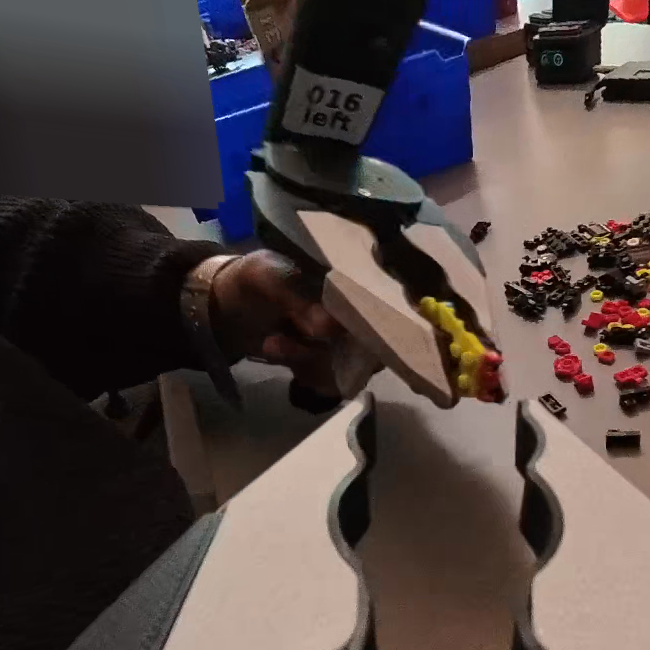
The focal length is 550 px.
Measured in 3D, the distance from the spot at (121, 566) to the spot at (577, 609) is 23 cm.
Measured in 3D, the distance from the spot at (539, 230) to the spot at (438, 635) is 34 cm.
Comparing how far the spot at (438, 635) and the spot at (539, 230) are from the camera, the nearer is the spot at (438, 635).
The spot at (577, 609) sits 6 cm from the camera.
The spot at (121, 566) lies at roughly 25 cm from the camera.
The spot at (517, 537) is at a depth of 22 cm.
